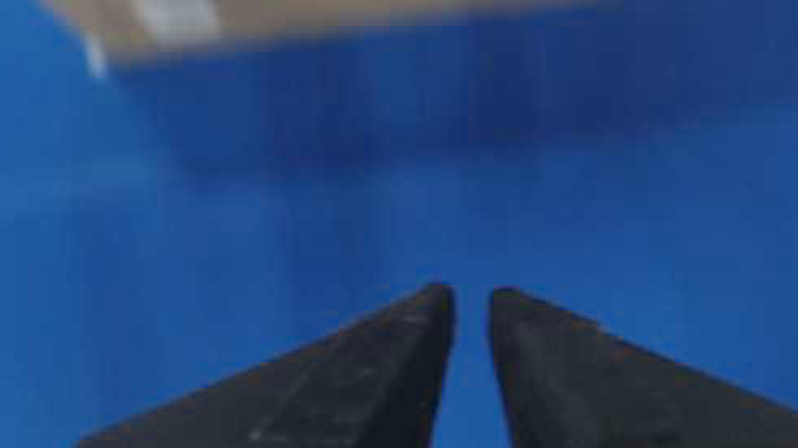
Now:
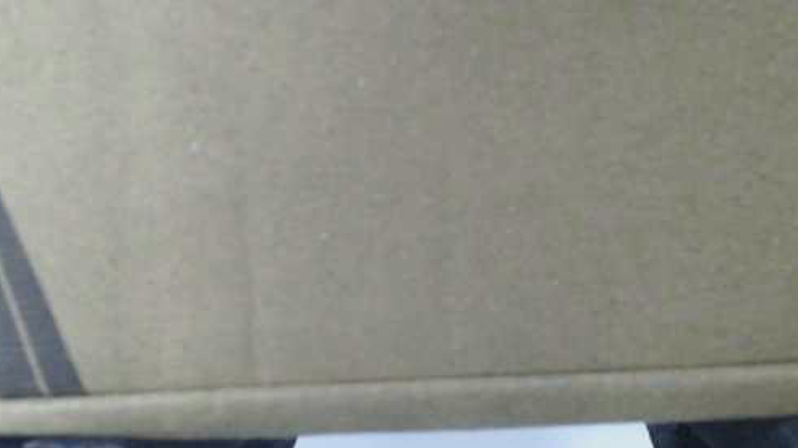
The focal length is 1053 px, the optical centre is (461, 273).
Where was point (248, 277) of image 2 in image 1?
out of view
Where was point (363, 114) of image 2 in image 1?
out of view
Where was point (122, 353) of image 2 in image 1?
out of view
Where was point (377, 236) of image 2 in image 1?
out of view
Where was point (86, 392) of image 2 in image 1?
out of view
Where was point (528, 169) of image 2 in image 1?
out of view
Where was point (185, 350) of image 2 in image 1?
out of view
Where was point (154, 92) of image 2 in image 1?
out of view
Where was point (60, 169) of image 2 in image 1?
out of view
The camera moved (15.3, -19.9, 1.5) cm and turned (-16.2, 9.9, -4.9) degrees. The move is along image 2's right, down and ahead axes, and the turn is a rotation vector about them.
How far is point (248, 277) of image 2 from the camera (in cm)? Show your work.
Match in image 1: out of view, so can't triangulate
Estimated depth ≈ 9.1 cm
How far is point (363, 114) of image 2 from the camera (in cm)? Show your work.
Match in image 1: out of view, so can't triangulate
Estimated depth ≈ 8.5 cm
